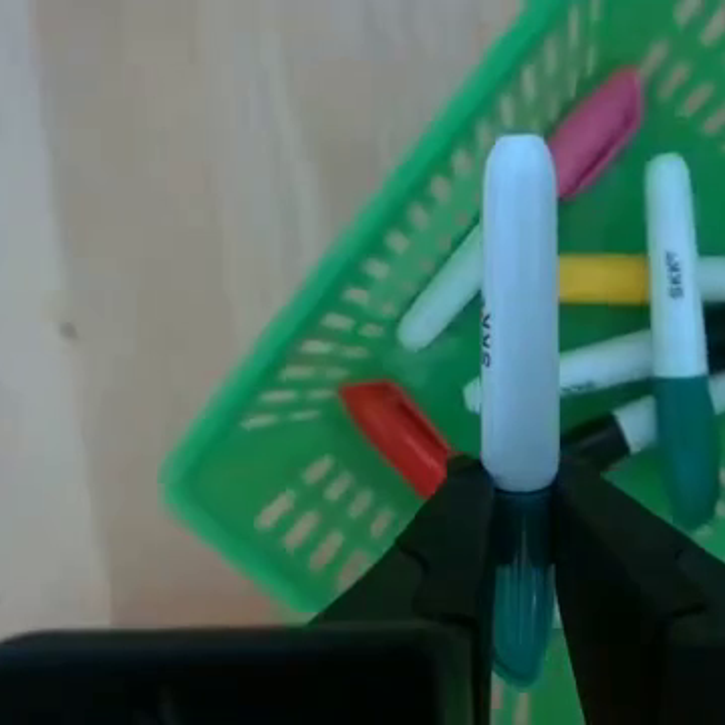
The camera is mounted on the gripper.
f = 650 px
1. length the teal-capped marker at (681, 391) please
8.4 cm.
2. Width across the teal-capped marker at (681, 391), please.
1.1 cm.
